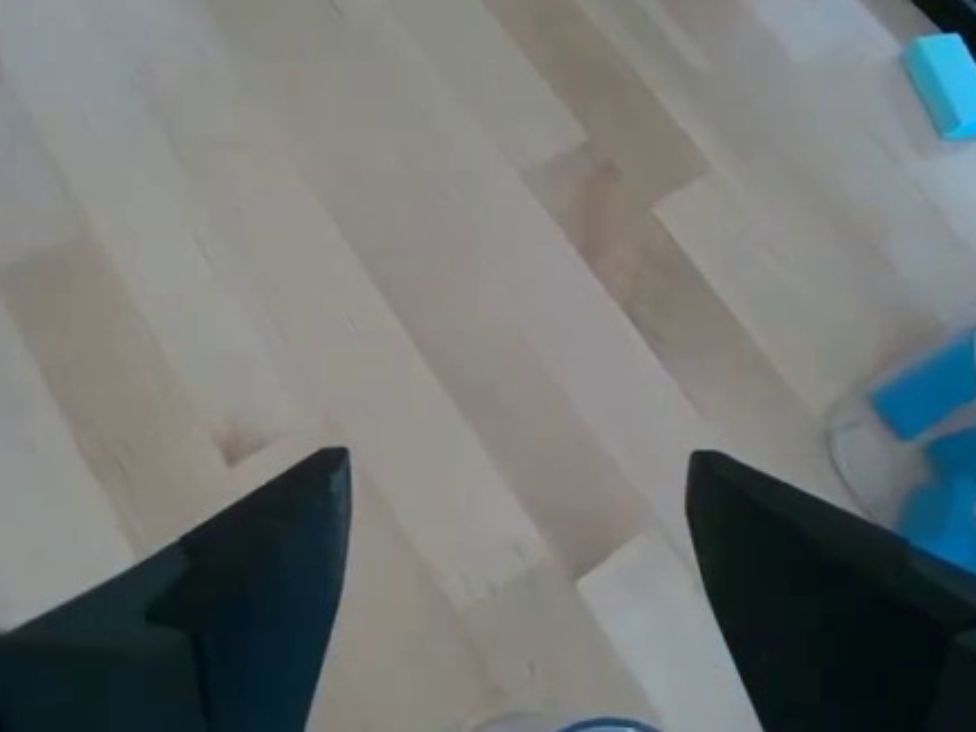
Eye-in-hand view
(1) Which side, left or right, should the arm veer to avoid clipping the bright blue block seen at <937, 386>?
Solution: left
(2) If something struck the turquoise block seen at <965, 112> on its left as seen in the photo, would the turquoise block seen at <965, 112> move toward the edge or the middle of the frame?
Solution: the edge
